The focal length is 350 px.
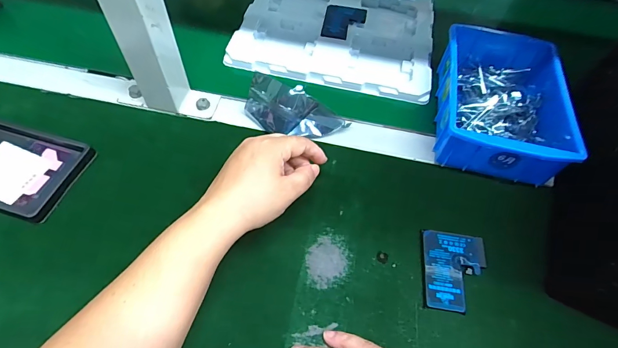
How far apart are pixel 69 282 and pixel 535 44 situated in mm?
593

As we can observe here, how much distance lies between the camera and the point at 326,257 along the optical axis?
33.6 centimetres

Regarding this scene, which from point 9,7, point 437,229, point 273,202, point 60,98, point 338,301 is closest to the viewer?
point 273,202

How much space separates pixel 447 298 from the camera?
1.033ft

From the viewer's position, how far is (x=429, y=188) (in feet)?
1.30

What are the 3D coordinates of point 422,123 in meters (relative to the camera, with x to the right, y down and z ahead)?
(0.148, -0.066, 0.454)

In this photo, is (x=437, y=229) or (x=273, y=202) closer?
(x=273, y=202)

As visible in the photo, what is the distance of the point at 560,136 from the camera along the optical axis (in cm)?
38.6

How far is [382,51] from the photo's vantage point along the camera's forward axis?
0.51 m

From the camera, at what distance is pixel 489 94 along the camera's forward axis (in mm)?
437

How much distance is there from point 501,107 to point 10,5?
698mm

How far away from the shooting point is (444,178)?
39.8cm

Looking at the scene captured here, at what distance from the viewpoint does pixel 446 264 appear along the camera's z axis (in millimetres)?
334

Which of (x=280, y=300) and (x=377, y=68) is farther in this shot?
(x=377, y=68)

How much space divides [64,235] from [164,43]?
0.21 m

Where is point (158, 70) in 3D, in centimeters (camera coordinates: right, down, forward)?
(-15.7, -10.8, 36.7)

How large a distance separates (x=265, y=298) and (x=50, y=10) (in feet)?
1.80

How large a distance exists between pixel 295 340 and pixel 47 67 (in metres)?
0.45

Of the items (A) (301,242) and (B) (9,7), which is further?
(B) (9,7)

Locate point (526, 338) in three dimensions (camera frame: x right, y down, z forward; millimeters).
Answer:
(224, 169, 361)

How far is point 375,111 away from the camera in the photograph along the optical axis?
1.570 ft

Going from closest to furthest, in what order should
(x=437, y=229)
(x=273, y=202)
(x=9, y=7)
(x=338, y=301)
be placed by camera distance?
(x=273, y=202) → (x=338, y=301) → (x=437, y=229) → (x=9, y=7)

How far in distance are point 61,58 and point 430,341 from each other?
2.090 ft
